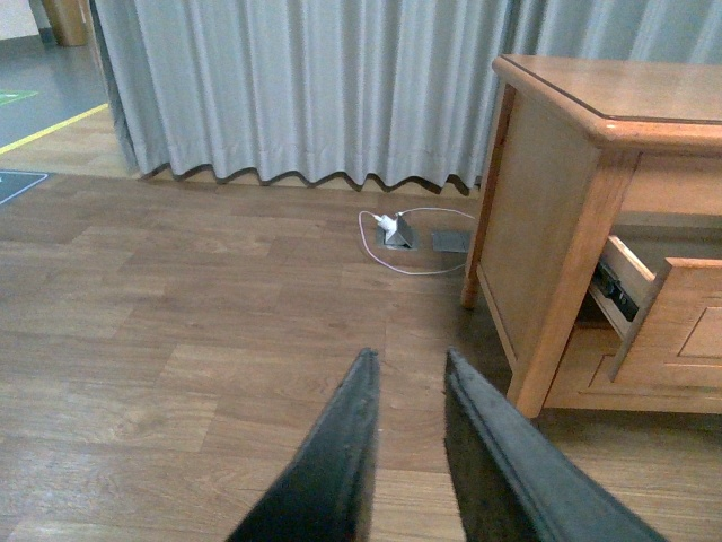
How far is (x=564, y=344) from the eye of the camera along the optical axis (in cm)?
57.2

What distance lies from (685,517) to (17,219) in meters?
1.75

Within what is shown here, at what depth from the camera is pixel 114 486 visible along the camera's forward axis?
0.65 meters

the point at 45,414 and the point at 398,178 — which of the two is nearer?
the point at 45,414

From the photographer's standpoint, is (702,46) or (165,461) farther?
(702,46)

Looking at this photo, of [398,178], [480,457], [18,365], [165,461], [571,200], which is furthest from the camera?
[398,178]

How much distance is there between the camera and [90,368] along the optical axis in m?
0.85

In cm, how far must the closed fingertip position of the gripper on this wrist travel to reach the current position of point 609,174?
42.8

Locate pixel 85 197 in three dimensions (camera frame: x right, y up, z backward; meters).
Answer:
(-0.939, 0.274, -1.521)

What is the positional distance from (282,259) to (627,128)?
931 mm

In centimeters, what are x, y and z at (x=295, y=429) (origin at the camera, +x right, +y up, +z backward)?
(-11.0, -25.4, -75.2)

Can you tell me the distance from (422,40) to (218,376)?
1.14m

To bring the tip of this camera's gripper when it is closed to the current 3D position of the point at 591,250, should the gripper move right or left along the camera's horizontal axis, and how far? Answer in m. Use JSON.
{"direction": "right", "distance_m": 0.243}

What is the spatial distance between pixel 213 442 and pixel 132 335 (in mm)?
349

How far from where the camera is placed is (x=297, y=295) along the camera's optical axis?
1075 mm

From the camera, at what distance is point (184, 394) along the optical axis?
80.7 cm

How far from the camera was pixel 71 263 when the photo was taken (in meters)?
1.16

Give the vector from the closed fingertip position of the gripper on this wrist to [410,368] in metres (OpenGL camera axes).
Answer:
(0.086, -0.159, -0.778)

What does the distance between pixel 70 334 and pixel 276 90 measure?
0.96m

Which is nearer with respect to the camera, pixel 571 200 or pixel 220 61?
pixel 571 200

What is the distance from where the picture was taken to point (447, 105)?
4.833 feet

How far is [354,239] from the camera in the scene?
51.72 inches

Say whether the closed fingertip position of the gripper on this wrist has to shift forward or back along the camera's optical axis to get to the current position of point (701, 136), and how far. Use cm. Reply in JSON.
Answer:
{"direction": "forward", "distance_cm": 30.4}

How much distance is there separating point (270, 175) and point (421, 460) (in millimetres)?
1207

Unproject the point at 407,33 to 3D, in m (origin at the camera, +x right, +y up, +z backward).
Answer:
(0.142, 0.738, -1.354)

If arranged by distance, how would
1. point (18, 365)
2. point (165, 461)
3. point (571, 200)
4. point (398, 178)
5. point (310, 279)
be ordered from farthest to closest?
point (398, 178) > point (310, 279) > point (18, 365) > point (165, 461) > point (571, 200)

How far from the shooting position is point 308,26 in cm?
134.7
